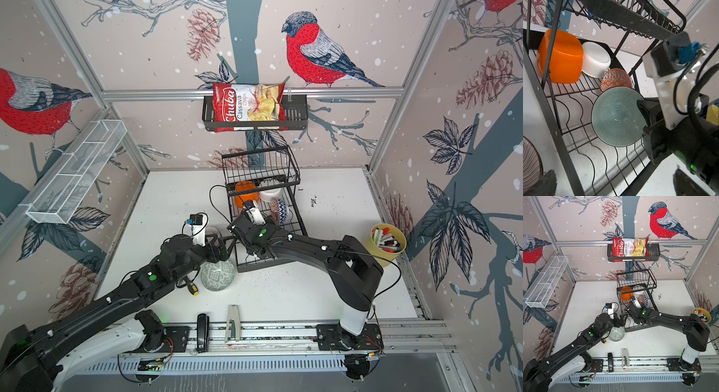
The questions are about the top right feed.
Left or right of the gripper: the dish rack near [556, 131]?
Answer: left
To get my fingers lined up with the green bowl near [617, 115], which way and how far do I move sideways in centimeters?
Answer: right: 0.8
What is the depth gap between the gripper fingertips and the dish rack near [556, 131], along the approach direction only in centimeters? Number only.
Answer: 11.4
